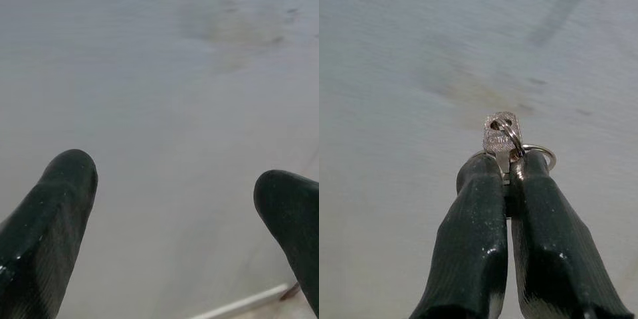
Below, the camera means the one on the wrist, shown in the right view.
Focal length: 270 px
- farther from lens, the silver key @ column 500, row 139 or the spot at column 560, row 24: The spot at column 560, row 24.
- Distance (the silver key @ column 500, row 139, the spot at column 560, row 24): 15.9 centimetres.
- Euclidean distance the spot at column 610, row 104 to the spot at column 357, row 125: 24.9 centimetres.
- z offset the spot at column 610, row 104 from the spot at column 483, row 227: 16.9 centimetres.
- the spot at column 483, row 227 ↔ the spot at column 576, row 121 distance: 20.8 centimetres.
- estimated depth of the spot at column 357, row 125: 28.8 centimetres.
- the spot at column 576, row 121 camera distance: 24.3 centimetres.
- the spot at column 537, row 203 range from camera: 6.7 centimetres.
